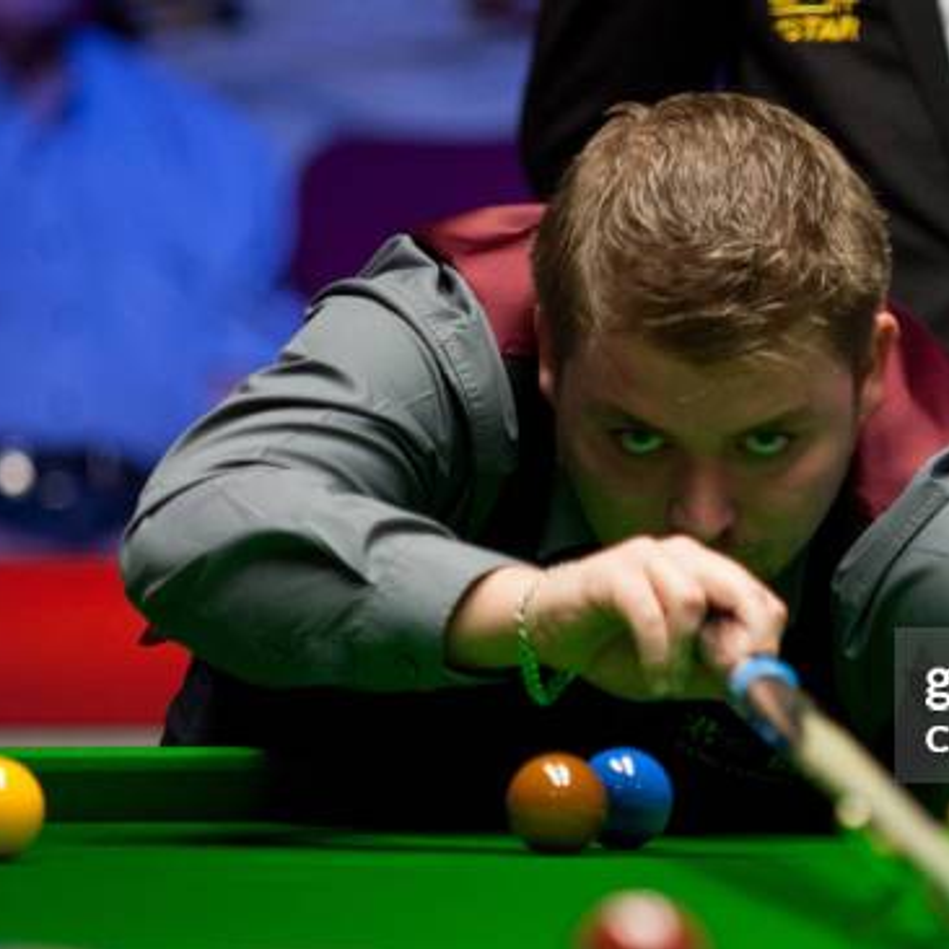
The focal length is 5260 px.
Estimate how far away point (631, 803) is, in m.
4.605
